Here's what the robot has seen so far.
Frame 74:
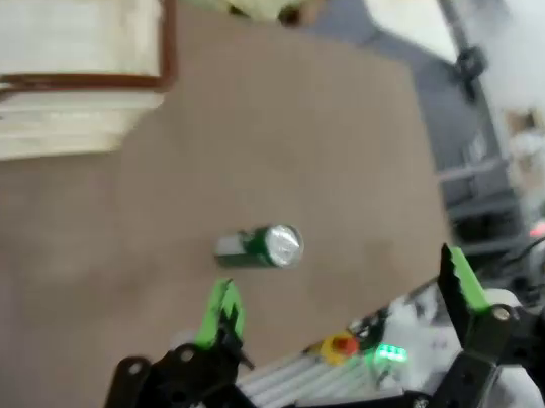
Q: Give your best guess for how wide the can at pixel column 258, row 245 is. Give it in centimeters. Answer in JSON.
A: {"value_cm": 4.8}
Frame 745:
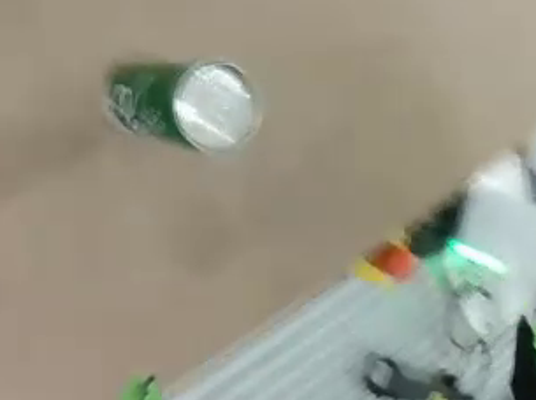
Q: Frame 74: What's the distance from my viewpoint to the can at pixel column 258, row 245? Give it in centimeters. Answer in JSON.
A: {"value_cm": 40.8}
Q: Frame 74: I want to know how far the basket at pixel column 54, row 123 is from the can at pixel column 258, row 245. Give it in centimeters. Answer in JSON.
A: {"value_cm": 25.6}
